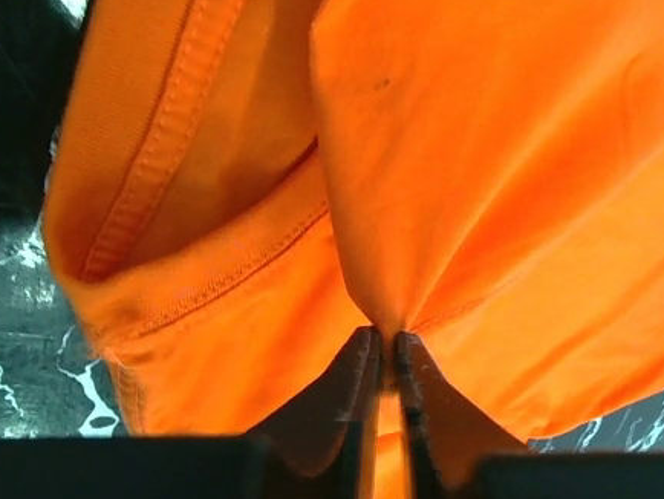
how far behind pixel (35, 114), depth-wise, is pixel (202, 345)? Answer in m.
about 0.040 meters
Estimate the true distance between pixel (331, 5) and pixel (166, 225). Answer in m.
about 0.071 meters
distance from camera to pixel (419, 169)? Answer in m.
about 0.167 meters
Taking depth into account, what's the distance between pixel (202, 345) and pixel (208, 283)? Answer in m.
about 0.022 meters
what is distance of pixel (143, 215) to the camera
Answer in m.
about 0.158 meters
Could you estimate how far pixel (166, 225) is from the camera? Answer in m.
about 0.163 meters
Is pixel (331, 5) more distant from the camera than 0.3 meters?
nope
